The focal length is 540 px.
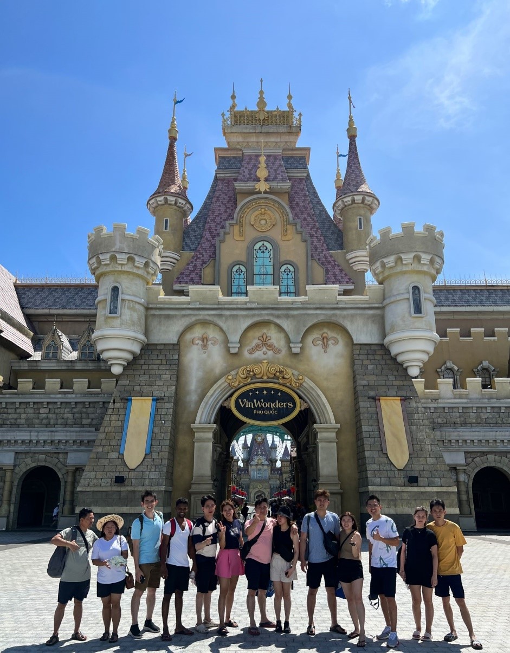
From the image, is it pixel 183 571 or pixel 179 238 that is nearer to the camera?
pixel 183 571

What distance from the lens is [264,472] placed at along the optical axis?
74.3 metres

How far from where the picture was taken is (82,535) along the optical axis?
23.0ft

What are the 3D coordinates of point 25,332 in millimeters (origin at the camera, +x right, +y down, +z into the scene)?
(-12772, 331, 29844)

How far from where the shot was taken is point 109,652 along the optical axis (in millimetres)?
6379

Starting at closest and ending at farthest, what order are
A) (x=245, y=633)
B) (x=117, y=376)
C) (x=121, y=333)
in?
(x=245, y=633) → (x=121, y=333) → (x=117, y=376)

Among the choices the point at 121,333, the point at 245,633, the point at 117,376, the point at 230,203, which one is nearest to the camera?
the point at 245,633

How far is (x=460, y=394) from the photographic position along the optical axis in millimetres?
21609

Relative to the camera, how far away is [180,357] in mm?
19625

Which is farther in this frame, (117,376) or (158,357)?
(117,376)

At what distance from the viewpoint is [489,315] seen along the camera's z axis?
3347 centimetres

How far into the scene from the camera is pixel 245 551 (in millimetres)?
7602

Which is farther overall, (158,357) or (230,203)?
(230,203)

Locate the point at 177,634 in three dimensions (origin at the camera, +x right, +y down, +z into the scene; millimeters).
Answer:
(-1041, 4144, 7215)

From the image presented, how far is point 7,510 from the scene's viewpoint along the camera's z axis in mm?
20906

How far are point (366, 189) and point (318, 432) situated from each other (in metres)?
16.8

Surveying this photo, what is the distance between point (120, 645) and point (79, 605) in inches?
29.5

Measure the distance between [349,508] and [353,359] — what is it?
515cm

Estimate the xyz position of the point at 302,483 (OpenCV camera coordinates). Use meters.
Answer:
(2.42, 8.03, 27.52)

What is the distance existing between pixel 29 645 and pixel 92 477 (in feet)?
36.2

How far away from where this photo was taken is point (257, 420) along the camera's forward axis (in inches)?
740

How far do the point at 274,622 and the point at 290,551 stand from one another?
1.22 metres

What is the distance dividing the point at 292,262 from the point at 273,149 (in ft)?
27.0
